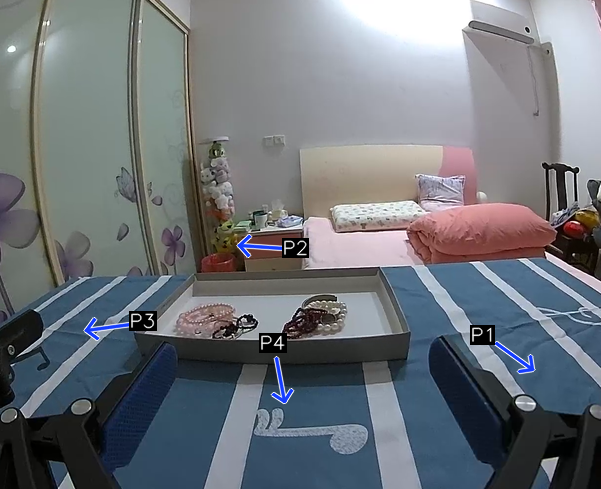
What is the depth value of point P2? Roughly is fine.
228 cm.

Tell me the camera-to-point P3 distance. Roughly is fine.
39 cm.

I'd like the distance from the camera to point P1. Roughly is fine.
24 cm.

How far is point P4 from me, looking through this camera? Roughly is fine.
26 cm.

